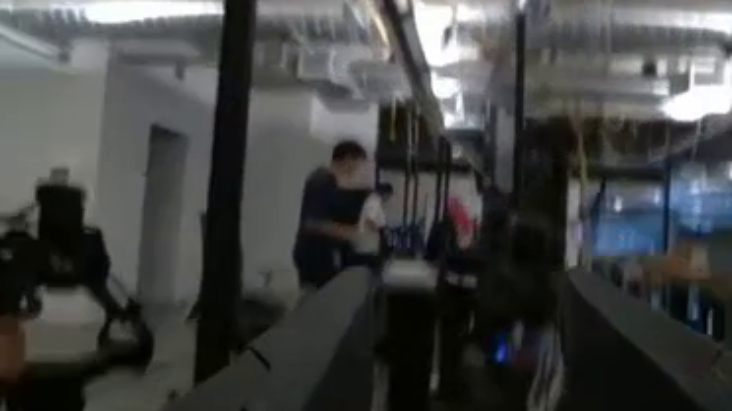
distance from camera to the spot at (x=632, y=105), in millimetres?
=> 5425 millimetres
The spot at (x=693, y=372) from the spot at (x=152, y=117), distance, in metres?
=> 6.394 metres
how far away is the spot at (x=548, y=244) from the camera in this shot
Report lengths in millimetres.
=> 715 millimetres
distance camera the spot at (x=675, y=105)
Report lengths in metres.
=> 5.402 metres
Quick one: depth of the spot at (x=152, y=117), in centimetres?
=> 606.9 centimetres
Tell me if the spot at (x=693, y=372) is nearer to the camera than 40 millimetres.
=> No
